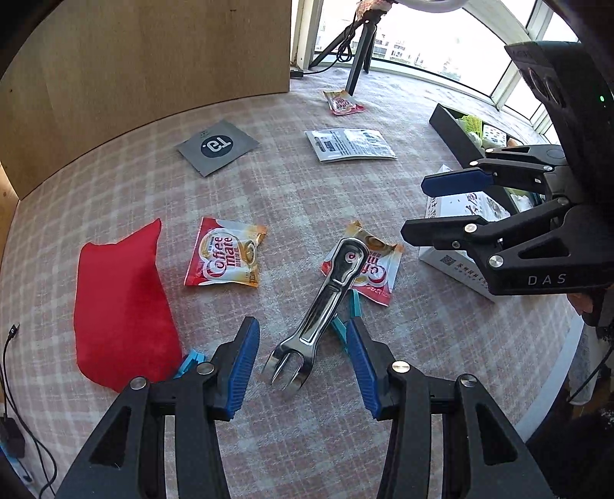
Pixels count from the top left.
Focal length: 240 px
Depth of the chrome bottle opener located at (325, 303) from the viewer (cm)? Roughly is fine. 14
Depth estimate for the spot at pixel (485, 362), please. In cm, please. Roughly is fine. 17
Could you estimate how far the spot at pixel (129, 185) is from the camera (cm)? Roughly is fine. 20
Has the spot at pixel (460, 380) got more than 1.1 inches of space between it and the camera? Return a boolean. True
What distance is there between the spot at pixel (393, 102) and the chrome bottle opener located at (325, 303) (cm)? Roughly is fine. 41
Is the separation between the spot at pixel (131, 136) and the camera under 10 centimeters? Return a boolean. False
